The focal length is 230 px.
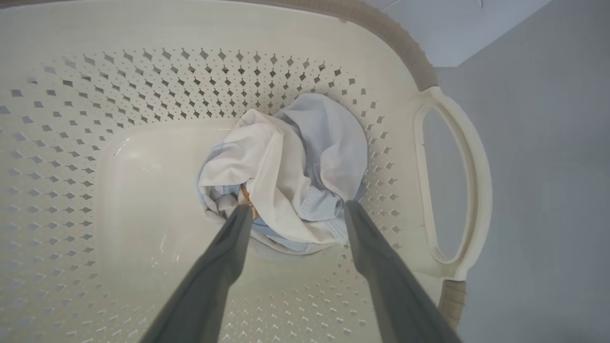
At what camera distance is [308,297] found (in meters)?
0.212

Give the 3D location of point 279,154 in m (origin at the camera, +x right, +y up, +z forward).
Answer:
(-0.017, 0.007, 0.159)

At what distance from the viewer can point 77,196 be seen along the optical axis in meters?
0.191

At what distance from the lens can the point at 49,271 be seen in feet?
0.521

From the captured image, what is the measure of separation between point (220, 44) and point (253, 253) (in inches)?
7.31

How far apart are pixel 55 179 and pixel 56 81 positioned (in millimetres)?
78

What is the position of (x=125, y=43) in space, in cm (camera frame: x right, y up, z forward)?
(-11.0, 7.5, 14.0)

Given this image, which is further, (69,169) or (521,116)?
(521,116)

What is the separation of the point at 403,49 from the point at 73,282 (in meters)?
0.285

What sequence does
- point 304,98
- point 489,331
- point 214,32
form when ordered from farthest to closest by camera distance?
point 489,331 > point 304,98 > point 214,32

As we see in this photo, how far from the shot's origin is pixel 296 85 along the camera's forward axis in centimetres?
18.7

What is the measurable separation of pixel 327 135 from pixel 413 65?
71 millimetres

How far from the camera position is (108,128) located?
20.0 cm

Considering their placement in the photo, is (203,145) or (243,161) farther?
(203,145)

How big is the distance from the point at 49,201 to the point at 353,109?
24.2cm

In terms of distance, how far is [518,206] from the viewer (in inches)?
11.66

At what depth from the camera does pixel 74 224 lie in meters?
0.186

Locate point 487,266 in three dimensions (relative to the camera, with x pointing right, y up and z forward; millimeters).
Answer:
(223, -124, 279)

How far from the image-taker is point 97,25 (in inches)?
4.95

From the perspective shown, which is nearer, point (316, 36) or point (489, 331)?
point (316, 36)

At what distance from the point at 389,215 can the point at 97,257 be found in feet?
0.818

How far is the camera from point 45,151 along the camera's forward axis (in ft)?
0.532

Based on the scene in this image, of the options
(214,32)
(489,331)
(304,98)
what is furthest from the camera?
(489,331)
